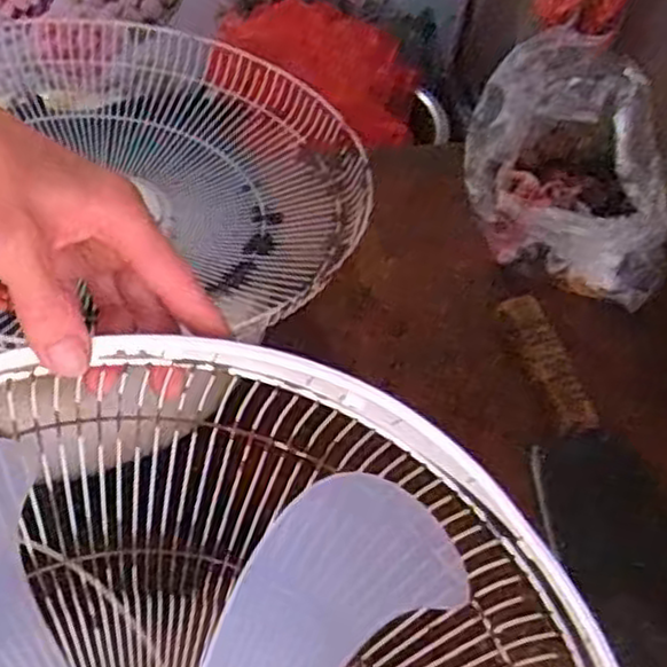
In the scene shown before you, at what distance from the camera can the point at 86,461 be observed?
407 millimetres

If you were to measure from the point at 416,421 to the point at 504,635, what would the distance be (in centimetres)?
13.5

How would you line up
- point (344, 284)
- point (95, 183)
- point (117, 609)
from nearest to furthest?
point (95, 183)
point (117, 609)
point (344, 284)

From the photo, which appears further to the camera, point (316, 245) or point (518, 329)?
point (518, 329)

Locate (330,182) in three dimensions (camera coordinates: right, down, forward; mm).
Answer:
(-3, -129, 735)

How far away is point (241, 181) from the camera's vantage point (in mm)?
759

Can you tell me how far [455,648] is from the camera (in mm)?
442

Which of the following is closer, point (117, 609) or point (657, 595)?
point (117, 609)

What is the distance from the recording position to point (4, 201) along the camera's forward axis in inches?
12.73

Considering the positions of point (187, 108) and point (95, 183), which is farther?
point (187, 108)

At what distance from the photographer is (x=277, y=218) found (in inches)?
28.40

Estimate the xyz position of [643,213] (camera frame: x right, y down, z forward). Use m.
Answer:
(0.267, -0.102, 0.757)

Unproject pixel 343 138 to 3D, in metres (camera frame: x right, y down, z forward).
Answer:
(0.008, -0.172, 0.754)

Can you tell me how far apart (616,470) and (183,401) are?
40.8 centimetres

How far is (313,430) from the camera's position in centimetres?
43.2

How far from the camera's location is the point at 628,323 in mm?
801

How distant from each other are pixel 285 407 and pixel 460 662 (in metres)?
0.164

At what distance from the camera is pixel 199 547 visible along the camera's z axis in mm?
423

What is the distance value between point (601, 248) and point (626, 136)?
130mm

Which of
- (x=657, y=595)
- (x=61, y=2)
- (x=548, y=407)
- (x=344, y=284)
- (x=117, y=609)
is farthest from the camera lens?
(x=61, y=2)

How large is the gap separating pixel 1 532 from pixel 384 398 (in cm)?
19.2

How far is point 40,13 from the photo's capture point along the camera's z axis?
1.338 meters

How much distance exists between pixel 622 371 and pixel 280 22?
0.757 meters
